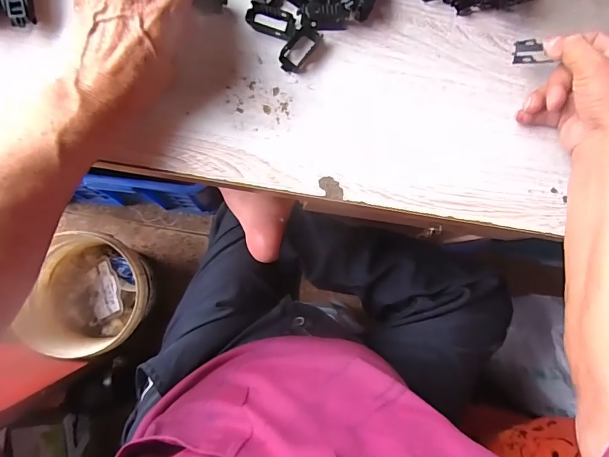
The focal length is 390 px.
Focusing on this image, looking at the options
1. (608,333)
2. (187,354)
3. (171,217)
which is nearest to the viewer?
(608,333)

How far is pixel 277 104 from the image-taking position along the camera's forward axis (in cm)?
38.5

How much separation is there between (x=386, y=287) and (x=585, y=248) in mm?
269

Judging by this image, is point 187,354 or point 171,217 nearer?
point 187,354

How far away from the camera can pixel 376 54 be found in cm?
39.9

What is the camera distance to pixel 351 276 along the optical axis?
22.33 inches

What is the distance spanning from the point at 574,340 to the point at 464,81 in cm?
26.8

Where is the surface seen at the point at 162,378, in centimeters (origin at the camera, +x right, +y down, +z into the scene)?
(-16.5, 17.4, 45.2)

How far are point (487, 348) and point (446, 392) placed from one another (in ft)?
0.29

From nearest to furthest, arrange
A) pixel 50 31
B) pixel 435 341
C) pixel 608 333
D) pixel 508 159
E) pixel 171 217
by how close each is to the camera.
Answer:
pixel 608 333 → pixel 50 31 → pixel 508 159 → pixel 435 341 → pixel 171 217

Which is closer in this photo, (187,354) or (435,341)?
(187,354)

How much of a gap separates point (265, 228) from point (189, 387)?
0.22m

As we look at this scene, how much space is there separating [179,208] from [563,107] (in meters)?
0.92

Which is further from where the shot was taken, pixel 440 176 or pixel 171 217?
pixel 171 217

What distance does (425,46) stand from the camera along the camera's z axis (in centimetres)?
41.4

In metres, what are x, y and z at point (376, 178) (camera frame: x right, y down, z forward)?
(0.071, -0.048, 0.388)

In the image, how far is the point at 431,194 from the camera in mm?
392

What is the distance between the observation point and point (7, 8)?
0.34 metres

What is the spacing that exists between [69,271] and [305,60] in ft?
2.87

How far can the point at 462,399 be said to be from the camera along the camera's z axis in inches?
21.42

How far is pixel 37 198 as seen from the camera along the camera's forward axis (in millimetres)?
291

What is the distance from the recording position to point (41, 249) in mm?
310

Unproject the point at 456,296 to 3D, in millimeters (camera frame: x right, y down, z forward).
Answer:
(219, 98, 563)
